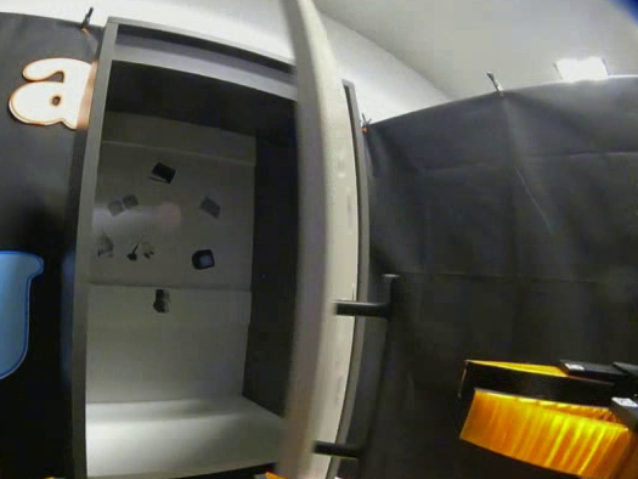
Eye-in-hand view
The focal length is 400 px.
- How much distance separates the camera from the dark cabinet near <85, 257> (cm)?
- about 32.6 centimetres
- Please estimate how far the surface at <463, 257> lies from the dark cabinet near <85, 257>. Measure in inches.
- about 43.1 inches
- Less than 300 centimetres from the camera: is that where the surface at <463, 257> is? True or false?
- true
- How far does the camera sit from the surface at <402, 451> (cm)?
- about 113.2 centimetres
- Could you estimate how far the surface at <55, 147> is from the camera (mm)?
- about 682 millimetres
